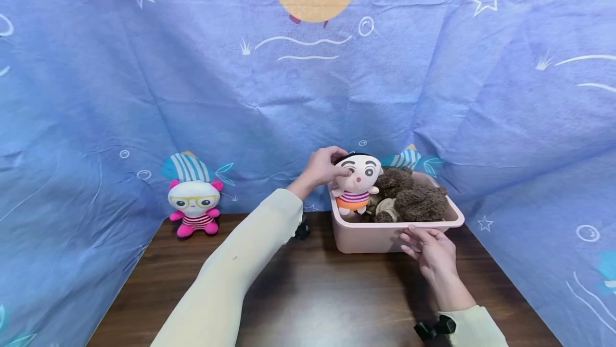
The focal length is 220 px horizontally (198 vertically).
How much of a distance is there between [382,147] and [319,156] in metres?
0.22

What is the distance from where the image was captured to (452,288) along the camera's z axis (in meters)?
0.41

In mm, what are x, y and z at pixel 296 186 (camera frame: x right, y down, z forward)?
(-22, 26, 436)

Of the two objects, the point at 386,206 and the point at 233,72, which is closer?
the point at 233,72

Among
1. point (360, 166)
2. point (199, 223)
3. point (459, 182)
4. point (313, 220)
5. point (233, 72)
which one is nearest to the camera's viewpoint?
point (233, 72)

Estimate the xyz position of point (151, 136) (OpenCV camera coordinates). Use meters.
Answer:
(-0.388, -0.101, 0.553)

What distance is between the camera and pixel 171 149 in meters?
0.58

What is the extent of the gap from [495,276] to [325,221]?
1.614 ft

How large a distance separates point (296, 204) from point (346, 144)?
29.0cm

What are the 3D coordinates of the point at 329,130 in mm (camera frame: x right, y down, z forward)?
(57, -125, 581)

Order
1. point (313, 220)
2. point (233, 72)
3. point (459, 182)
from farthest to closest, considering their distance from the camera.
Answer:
point (313, 220) > point (459, 182) > point (233, 72)

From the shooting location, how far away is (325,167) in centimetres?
47.2

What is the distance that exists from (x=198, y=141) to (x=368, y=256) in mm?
568

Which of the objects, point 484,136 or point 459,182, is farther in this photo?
point 459,182

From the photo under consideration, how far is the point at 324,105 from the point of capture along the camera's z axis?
0.53 meters

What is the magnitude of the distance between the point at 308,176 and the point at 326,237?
33.0 cm

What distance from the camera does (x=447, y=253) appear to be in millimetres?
445

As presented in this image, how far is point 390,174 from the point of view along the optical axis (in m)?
0.61

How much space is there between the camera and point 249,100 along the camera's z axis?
477 millimetres

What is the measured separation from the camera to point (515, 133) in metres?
0.42

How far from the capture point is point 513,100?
0.41 m

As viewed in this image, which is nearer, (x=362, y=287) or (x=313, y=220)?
(x=362, y=287)

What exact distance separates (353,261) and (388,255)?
0.11 m
